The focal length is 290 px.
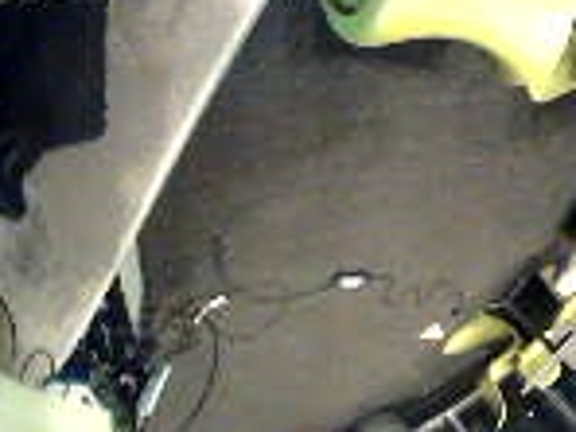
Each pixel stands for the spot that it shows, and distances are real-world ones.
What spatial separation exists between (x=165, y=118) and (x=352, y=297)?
1400 millimetres

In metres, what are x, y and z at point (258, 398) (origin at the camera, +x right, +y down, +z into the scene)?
(-0.259, 1.097, 1.714)

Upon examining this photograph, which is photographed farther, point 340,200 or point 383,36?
point 340,200

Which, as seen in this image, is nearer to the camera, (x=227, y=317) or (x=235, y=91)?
(x=235, y=91)

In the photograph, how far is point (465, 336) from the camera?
202.0cm

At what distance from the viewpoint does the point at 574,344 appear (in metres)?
1.969

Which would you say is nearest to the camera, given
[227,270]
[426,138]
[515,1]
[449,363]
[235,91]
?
[515,1]

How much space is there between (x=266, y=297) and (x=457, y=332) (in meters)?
1.773

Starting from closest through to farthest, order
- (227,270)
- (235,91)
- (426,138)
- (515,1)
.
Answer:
(515,1) → (235,91) → (426,138) → (227,270)

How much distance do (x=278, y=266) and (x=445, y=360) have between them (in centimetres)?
211.8

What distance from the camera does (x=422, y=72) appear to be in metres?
0.857

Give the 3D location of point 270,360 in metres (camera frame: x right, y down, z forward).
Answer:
(-0.133, 0.738, 1.510)

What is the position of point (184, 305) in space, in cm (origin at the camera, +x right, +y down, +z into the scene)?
(-41.9, 33.8, 117.9)

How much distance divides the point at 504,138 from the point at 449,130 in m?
0.374

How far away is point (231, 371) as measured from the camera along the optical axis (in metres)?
1.492

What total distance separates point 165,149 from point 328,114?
835 millimetres

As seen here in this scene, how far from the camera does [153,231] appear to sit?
3.252 feet

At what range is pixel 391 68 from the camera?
2.756 ft

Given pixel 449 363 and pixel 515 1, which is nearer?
pixel 515 1

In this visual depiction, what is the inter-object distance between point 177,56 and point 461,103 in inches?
45.16

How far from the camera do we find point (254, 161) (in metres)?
0.942

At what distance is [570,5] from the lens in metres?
0.343

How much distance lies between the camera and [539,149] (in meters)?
1.173
